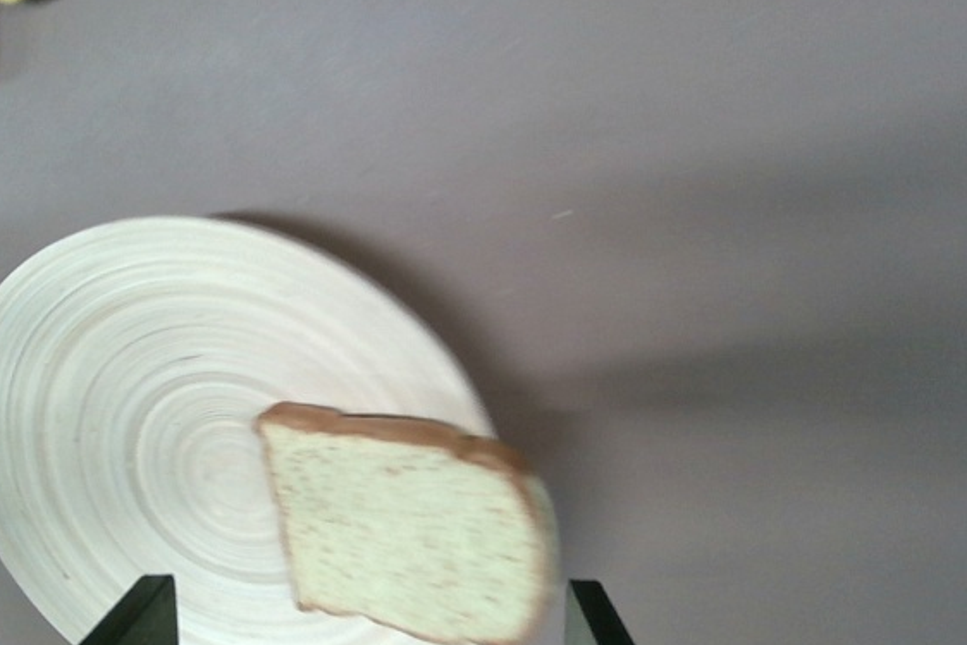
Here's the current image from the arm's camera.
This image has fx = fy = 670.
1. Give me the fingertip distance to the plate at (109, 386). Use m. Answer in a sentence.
The distance separating the plate from the fingertips is 0.250 metres.
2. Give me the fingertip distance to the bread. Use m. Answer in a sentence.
The distance separating the bread from the fingertips is 0.132 metres.
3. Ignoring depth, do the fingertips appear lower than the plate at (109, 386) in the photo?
Yes.
